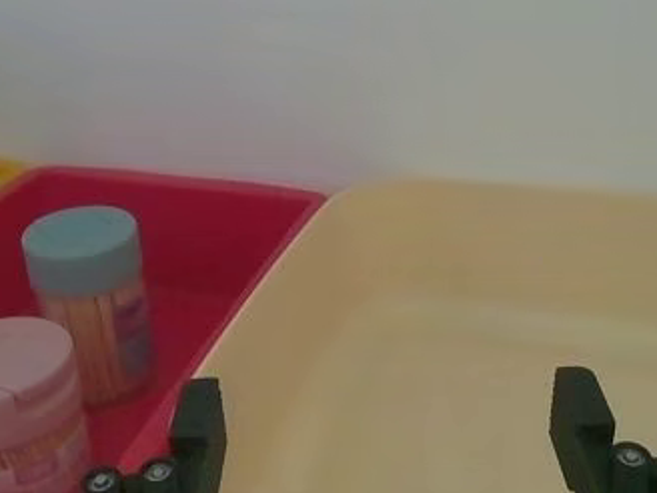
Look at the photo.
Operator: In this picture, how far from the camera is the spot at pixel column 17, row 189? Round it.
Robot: 17 in
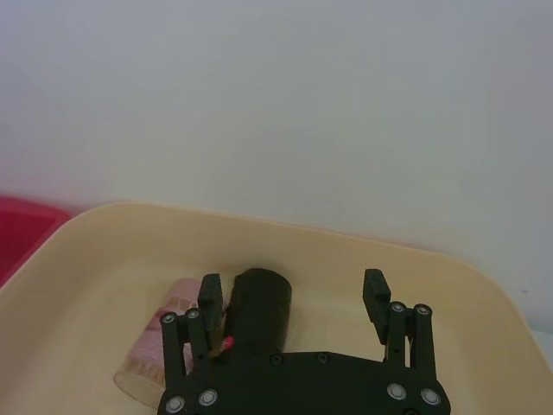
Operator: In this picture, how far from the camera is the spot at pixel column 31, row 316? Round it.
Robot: 9 in
